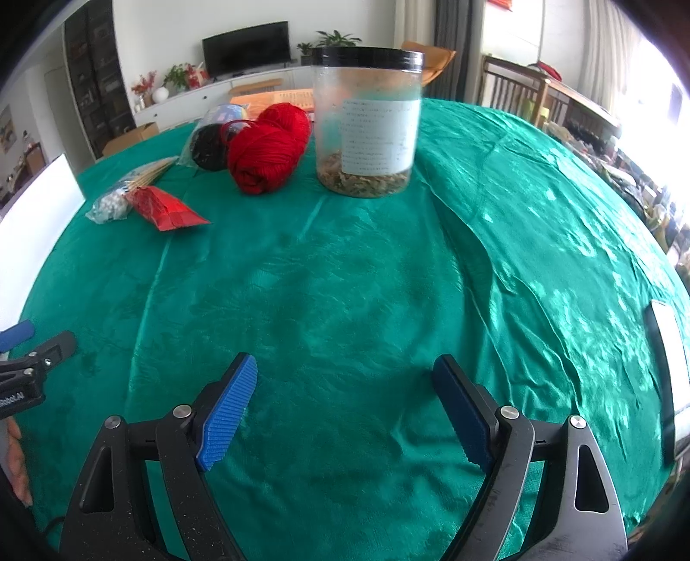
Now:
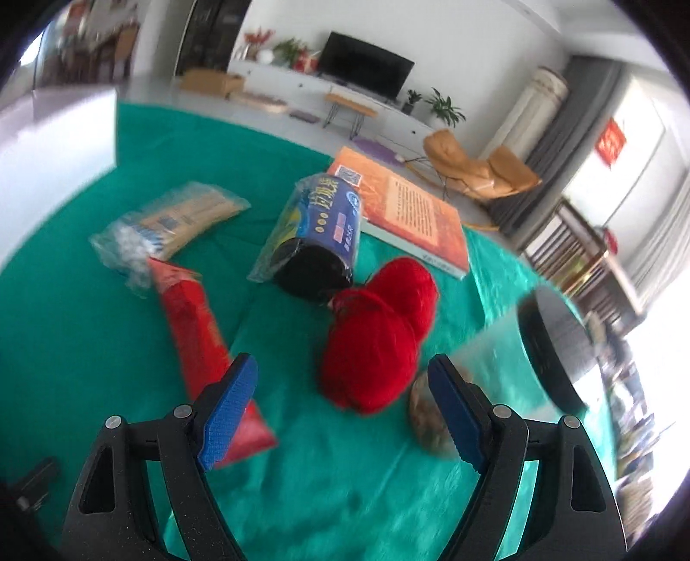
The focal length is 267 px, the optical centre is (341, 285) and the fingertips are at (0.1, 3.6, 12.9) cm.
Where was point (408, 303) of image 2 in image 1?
[285, 122]
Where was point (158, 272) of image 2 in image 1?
[130, 198]
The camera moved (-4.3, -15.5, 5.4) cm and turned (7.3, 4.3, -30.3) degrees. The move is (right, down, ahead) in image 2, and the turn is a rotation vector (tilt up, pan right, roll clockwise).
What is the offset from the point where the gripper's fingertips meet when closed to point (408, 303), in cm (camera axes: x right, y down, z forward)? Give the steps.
Match in image 1: (285, 122)
Lens distortion: too large to triangulate
Depth by eye: about 16.2 cm
Right of the camera = (x - centre x) * depth / focal length = (408 - 341) * 16.2 / 267 = 4.1 cm
Down from the camera = (y - centre y) * depth / focal length = (303 - 285) * 16.2 / 267 = 1.1 cm
Offset = (right, down, depth) - fingertips = (4.1, 1.1, 16.2) - (0.1, 3.6, 12.9) = (4.0, -2.5, 3.3) cm
Would closing now pinch that exact spot? no
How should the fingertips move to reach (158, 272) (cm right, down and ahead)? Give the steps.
Match in image 1: (130, 198)
Lens distortion: too large to triangulate
Depth by eye: about 13.8 cm
Right of the camera: about -11.4 cm
Down from the camera: about -0.8 cm
Offset = (right, down, depth) - fingertips = (-11.4, -0.8, 13.8) - (0.1, 3.6, 12.9) = (-11.5, -4.4, 0.9) cm
Would closing now pinch that exact spot? no
